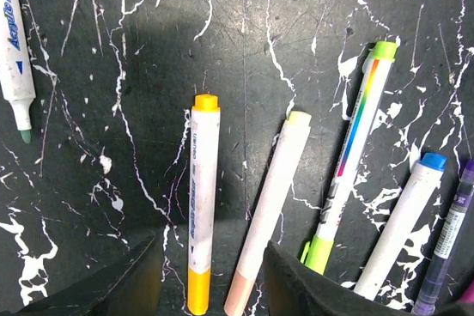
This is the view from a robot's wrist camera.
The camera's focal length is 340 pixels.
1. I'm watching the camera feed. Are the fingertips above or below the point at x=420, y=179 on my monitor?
The fingertips appear below the point at x=420, y=179 in the photo.
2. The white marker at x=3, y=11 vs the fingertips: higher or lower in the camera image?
The white marker at x=3, y=11 is higher in the camera image.
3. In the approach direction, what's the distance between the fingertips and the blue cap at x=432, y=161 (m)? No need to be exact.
Estimated 0.05 meters.
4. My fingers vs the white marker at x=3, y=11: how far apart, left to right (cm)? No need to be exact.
For the white marker at x=3, y=11: 8 centimeters left.
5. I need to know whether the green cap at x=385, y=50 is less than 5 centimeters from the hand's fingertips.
No
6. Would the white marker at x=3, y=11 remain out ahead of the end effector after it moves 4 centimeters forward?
Yes
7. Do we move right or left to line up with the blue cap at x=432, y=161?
For the blue cap at x=432, y=161, it's right.
